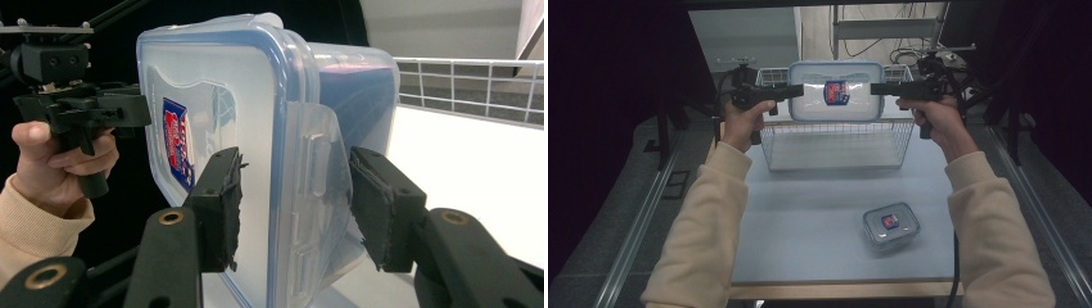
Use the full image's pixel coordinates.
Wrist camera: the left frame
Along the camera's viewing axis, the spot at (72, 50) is 10.0 inches out.
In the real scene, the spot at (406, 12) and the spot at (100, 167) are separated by 65.8 inches, point to point.
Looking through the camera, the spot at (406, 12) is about 57.8 inches away.
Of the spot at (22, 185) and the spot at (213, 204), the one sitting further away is the spot at (22, 185).
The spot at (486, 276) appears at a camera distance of 2.0 inches.
